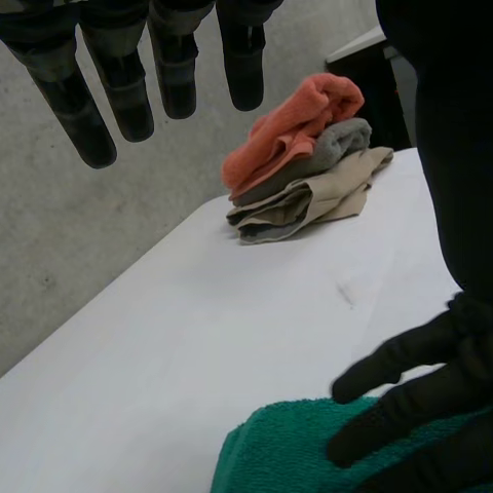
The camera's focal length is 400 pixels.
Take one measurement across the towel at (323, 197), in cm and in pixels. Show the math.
True span ≈ 22.4 cm
Edges: (239, 237), (371, 176)
Span in the image = √((371 - 239)² + (237 - 176)²) = 145 px
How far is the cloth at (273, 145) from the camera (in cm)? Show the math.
True span ≈ 23.7 cm
Edges: (227, 186), (350, 80)
Span in the image = √((350 - 227)² + (186 - 80)²) = 162 px
Distance from the camera = focal length · true span / span in the image = 400 · 23.7 / 162 = 58.5 cm
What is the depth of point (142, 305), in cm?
60.8
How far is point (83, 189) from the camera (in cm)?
74.8
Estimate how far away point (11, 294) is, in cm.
63.2
